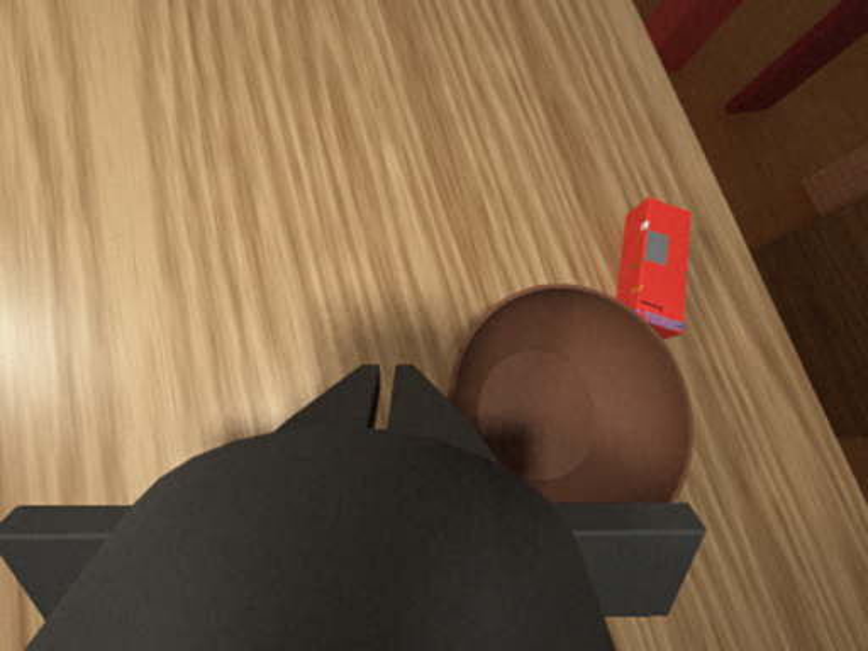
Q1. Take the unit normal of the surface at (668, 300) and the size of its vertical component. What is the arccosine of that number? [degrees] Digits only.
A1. 0

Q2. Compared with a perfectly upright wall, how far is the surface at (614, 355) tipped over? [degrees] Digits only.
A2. 34

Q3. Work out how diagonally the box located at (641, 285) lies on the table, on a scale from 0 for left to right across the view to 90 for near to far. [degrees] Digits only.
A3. 76

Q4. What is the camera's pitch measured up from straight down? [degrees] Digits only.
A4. 19

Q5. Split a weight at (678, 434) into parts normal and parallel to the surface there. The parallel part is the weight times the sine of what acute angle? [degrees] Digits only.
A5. 82

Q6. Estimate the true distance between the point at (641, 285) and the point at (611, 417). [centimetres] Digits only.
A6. 6.0

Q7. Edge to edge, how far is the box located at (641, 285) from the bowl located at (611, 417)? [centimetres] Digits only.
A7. 1.7

